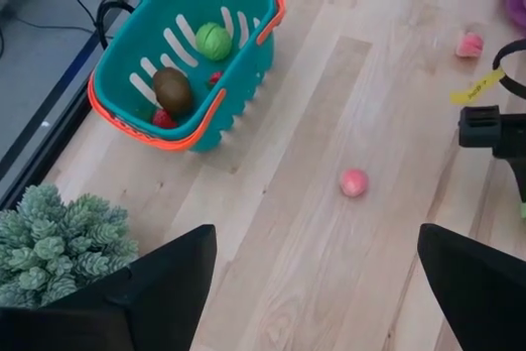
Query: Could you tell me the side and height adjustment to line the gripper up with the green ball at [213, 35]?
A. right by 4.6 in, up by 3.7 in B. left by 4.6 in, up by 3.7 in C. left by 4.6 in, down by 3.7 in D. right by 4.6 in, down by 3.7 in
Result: B.
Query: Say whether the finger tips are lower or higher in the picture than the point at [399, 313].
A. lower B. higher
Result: B.
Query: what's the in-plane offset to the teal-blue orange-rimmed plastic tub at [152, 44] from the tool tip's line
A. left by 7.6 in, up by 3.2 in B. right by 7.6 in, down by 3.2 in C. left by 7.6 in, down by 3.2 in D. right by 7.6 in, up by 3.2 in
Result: A.
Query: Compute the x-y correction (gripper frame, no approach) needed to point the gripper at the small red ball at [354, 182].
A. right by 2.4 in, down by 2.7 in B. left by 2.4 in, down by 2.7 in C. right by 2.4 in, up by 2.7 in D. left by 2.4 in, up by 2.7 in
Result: A.
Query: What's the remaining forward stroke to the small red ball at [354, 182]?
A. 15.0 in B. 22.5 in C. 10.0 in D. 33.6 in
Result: C.
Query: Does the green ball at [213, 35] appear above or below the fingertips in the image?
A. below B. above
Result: B.
